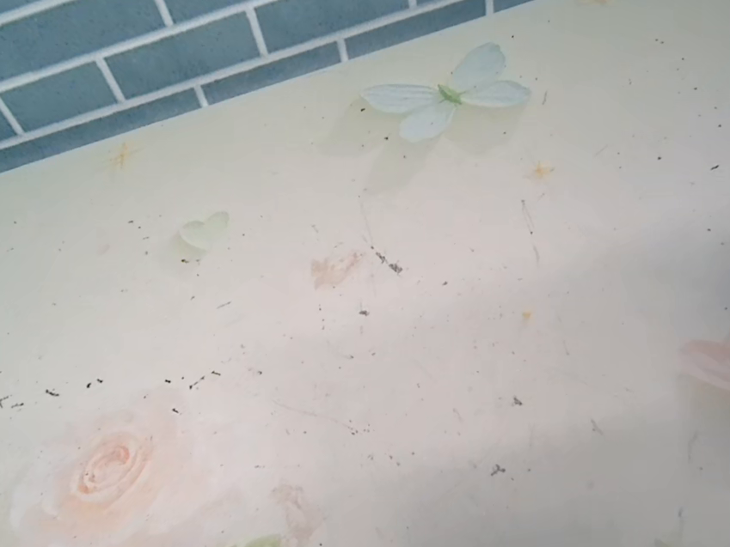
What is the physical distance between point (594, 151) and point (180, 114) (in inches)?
13.66

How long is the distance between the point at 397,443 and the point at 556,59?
303mm

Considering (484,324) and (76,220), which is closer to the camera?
(484,324)

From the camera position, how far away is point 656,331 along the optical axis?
26.6 centimetres

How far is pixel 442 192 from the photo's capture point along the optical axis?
363mm

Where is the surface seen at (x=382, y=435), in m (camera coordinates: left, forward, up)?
(-0.008, 0.256, -0.070)

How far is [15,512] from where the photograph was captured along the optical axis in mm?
267

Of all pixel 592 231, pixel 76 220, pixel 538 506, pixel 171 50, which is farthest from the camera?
pixel 171 50

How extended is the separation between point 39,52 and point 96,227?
16.0cm

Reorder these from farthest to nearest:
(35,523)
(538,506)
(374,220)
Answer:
(374,220) > (35,523) > (538,506)

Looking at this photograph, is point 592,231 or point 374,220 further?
point 374,220

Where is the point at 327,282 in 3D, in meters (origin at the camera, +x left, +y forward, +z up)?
(0.021, 0.331, -0.007)

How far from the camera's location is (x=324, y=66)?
521 millimetres

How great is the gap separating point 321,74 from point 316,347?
10.42 inches

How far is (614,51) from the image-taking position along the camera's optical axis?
1.397 feet

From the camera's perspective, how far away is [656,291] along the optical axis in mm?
281

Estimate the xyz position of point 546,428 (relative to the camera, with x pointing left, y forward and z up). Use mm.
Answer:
(-77, 243, -63)

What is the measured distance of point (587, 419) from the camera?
0.242m

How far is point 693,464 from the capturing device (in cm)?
22.1

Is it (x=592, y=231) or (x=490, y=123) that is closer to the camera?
(x=592, y=231)

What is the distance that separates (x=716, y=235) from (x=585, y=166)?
3.24 inches

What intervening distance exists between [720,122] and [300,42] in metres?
0.315

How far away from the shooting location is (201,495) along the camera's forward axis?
10.00 inches
